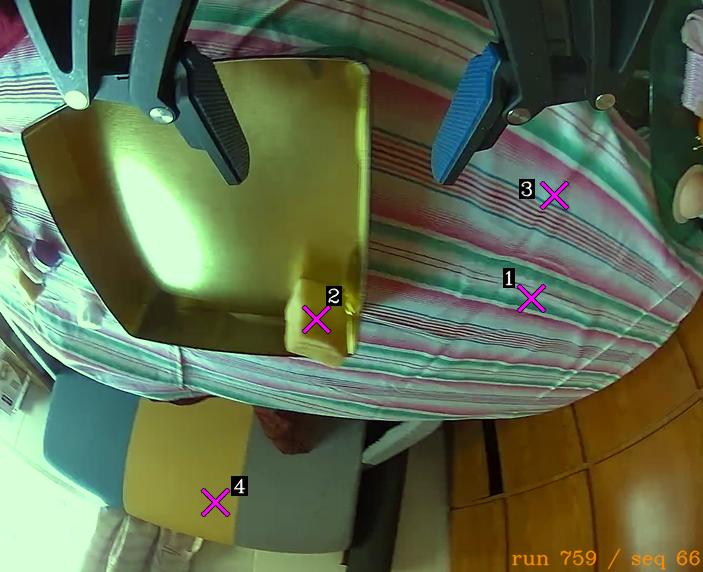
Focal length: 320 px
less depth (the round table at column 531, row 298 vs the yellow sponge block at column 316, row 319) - the yellow sponge block
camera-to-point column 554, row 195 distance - 23.5 cm
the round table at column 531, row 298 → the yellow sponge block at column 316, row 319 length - 25.0 cm
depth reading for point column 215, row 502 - 76.3 cm
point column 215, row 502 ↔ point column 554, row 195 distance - 109.1 cm
